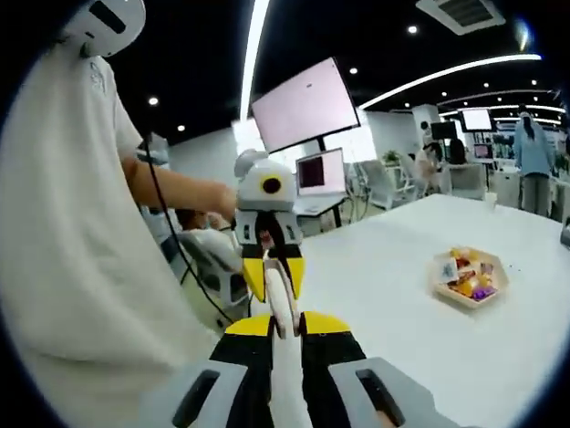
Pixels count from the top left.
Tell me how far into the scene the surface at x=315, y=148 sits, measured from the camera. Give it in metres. 4.37
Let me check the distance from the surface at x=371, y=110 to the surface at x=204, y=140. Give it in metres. 4.41
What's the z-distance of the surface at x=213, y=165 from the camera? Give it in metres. 4.25
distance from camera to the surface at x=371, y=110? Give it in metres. 4.35
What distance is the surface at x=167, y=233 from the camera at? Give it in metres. 2.18
